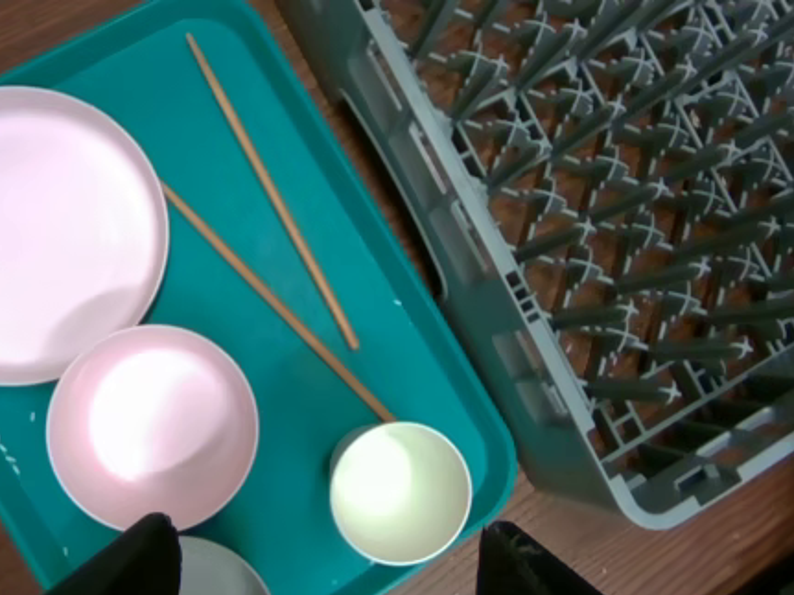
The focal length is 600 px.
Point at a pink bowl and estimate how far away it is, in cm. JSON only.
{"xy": [151, 415], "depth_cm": 38.5}
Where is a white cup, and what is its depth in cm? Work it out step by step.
Pixel: (400, 485)
Endpoints: (400, 422), (400, 564)
Span in the image = 564 − 422 = 142 px
Actual span ≈ 7.6 cm
Distance = focal length × actual span ÷ span in the image = 600 × 7.6 ÷ 142 = 32.1 cm
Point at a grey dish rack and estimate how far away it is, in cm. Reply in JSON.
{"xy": [651, 155], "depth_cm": 42.4}
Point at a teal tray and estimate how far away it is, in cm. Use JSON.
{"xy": [128, 67], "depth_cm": 40.1}
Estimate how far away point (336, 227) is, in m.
0.411
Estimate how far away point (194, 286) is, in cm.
39.8
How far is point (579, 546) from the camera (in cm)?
42.4
